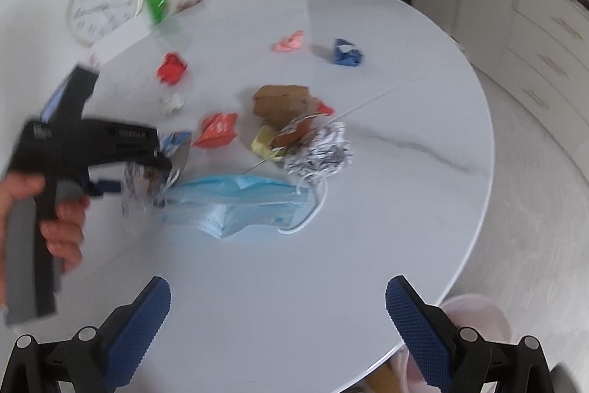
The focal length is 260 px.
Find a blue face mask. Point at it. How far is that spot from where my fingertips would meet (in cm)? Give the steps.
Where the fingertips would meet: pixel (279, 277), depth ≈ 12.9 cm
Blue face mask: pixel (217, 204), depth ≈ 26.2 cm
Forward = object depth − fingertip depth = 26.2 − 12.9 = 13.3 cm
Right of the fingertips ≈ -6.1 cm
Down from the fingertips ≈ -3.7 cm
Distance = √(forward² + right² + down²) = √(13.3² + (-6.1)² + (-3.7)²) = 15.1 cm
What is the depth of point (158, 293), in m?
0.099
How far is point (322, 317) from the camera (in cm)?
21.4
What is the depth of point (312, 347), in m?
0.204
